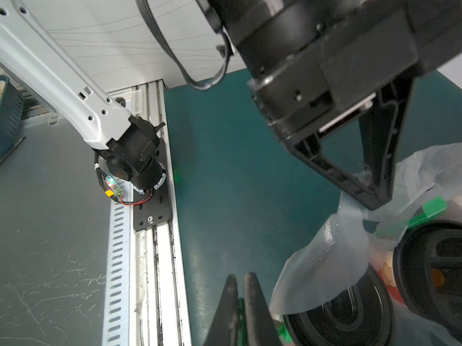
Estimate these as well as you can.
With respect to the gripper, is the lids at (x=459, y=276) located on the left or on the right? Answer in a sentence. With respect to the fingers, the lids at (x=459, y=276) are located on the right.
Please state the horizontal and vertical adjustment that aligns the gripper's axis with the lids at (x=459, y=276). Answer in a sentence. In the gripper's own frame, pointing the fingers straight at the lids at (x=459, y=276) calls for a shift of 18.3 centimetres right and 6.6 centimetres down.
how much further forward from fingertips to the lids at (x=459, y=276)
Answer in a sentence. In the pointing direction, the distance still to close between the jaws and the lids at (x=459, y=276) is 5.8 centimetres.
